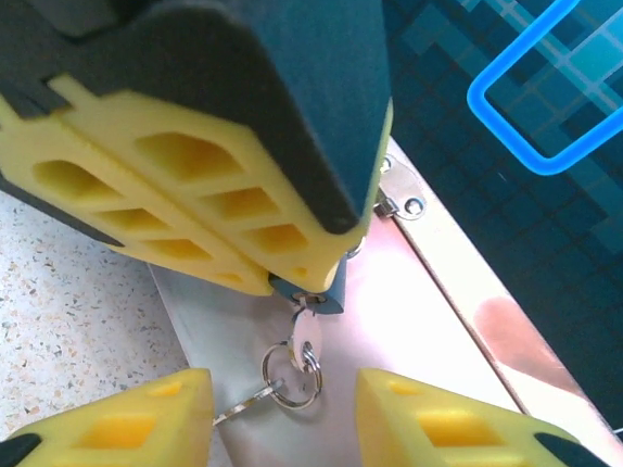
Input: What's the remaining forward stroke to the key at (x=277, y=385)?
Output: 1.3 centimeters.
